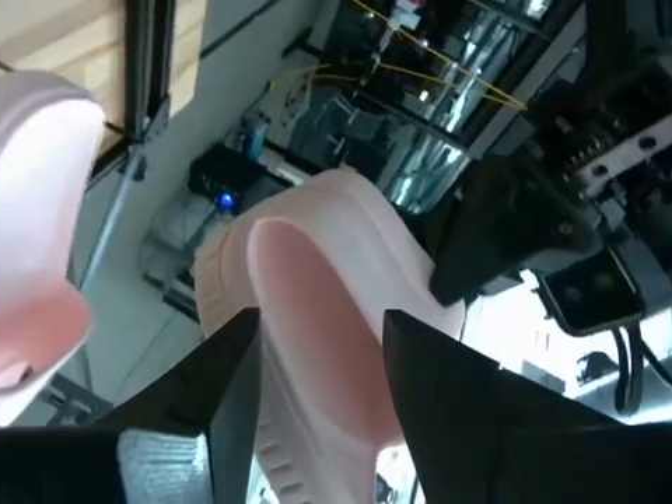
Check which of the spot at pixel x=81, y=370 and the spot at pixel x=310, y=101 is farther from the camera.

The spot at pixel x=310, y=101

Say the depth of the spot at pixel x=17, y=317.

0.23 m

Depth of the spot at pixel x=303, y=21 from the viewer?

4.32 m

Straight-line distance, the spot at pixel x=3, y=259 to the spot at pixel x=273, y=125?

4.84 m

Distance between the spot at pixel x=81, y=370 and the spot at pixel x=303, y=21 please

3.63 m

